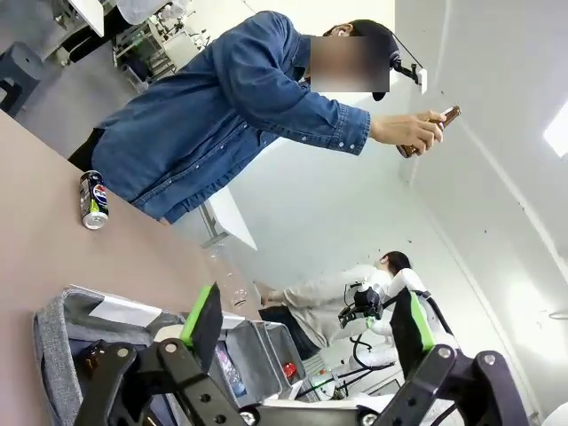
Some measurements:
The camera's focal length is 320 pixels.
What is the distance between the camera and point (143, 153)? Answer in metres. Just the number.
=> 0.681
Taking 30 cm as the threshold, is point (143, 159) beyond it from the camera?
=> yes
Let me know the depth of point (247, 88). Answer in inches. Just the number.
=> 22.5
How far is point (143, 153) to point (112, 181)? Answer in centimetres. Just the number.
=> 10.4
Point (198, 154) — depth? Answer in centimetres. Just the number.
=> 73.4
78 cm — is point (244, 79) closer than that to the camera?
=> yes
